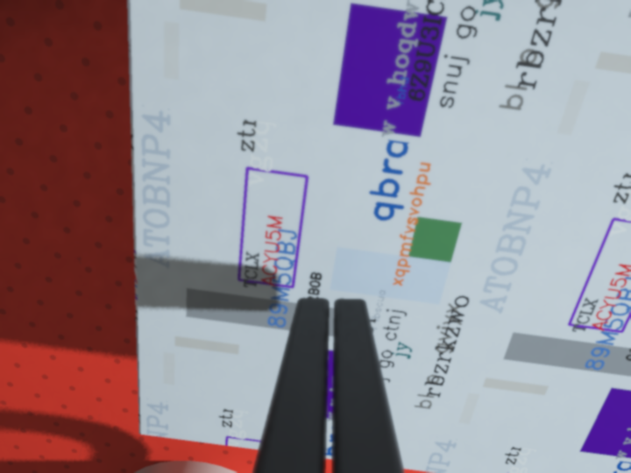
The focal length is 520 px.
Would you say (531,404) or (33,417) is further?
(33,417)

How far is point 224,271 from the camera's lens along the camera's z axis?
11.7 centimetres

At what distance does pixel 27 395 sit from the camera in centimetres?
19.3

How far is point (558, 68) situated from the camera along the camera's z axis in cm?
9.5

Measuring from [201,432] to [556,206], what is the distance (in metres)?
0.104

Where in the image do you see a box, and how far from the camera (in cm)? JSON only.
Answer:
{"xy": [394, 209], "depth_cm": 10.9}

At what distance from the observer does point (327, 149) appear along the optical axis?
0.340 feet

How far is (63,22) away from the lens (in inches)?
5.33

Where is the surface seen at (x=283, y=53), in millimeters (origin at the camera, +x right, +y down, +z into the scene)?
(-6, -34, 96)

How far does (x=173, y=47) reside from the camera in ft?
0.317

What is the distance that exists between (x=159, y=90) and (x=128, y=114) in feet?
0.166

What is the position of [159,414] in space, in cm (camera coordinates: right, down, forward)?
(-4.1, 4.7, 13.7)

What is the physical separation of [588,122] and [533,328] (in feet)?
0.156

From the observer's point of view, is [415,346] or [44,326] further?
[44,326]

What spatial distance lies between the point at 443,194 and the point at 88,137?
0.333 ft

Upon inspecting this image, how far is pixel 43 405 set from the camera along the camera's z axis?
19.5 cm

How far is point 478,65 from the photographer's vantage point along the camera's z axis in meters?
0.095

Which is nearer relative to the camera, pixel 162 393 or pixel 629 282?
pixel 629 282
